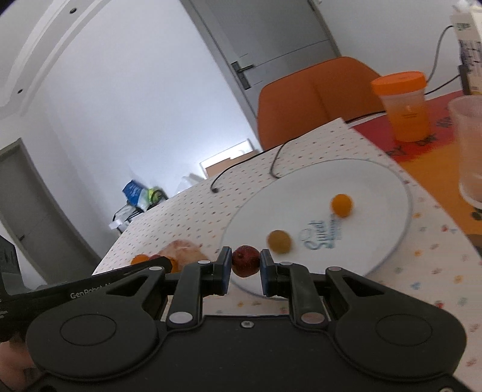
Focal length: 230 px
Query: Which side should I shove the small orange fruit located at 341,205 from, left or right, so it slides out of the frame across the closer side edge?
Result: left
Query: Which way should I slide the picture under the crop box to centre the small orange fruit located at 341,205, right or left?
Result: left
